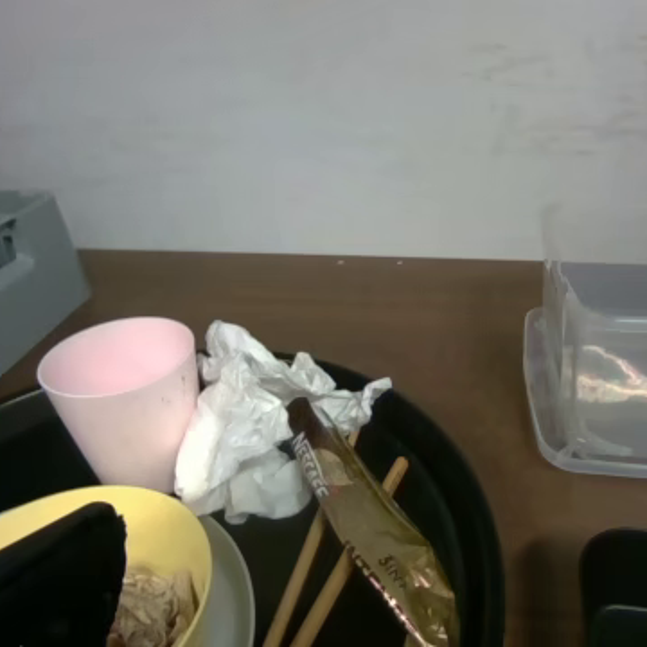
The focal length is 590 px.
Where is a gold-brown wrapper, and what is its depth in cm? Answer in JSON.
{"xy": [387, 545], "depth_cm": 26.7}
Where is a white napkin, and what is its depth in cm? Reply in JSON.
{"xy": [238, 475], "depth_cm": 31.3}
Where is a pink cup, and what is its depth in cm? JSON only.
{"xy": [119, 371], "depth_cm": 33.4}
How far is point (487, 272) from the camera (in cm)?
59.6
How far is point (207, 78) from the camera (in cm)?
56.8
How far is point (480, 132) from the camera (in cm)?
56.0
